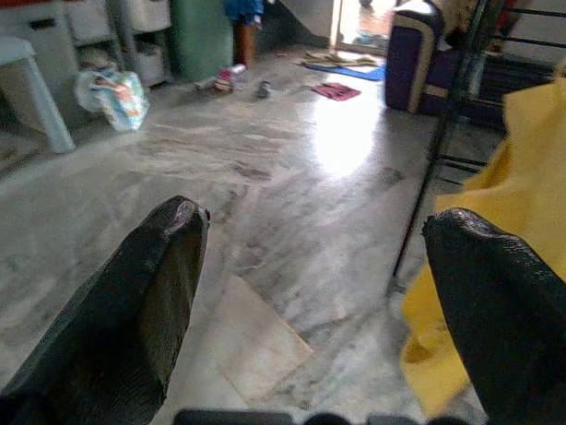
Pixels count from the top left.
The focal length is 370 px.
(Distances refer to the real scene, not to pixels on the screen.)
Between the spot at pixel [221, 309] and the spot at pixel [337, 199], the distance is 61 centimeters.
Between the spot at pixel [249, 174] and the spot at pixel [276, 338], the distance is 73 centimeters.
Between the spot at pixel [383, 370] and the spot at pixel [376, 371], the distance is 2 centimeters.
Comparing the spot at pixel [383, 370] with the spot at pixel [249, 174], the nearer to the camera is the spot at pixel [383, 370].
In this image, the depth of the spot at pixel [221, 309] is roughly 101 centimeters.
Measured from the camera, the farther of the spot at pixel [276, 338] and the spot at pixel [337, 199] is the spot at pixel [337, 199].
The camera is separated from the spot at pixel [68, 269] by 108 centimeters.
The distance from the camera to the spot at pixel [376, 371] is 90 centimeters.
